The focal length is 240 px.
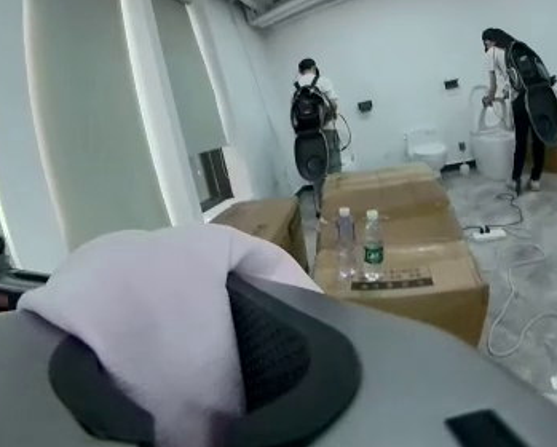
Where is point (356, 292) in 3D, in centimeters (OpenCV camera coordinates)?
(24.4, 21.8, 78.5)

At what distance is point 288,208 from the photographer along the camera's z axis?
1404 mm

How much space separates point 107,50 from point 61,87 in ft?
1.50

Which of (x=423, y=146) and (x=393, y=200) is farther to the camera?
(x=423, y=146)

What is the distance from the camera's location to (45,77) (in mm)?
694

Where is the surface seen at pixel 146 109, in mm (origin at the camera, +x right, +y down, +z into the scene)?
(-868, -740, 1315)

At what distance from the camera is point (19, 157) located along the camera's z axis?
1.971 feet

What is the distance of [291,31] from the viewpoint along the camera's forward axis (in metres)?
2.66

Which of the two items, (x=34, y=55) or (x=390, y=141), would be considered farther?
(x=390, y=141)

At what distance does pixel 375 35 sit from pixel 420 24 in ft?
1.89

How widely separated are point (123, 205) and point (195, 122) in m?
0.95

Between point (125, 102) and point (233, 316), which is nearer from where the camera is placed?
point (233, 316)

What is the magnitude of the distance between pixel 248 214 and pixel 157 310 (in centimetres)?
136.5

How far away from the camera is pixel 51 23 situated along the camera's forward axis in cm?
62.8

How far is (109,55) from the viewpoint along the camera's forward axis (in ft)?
3.34

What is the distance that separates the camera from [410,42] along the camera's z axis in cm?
233.3

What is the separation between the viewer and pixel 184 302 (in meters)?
0.09

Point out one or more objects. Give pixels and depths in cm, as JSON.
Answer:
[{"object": "cloth", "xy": [163, 316], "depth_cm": 8.8}]
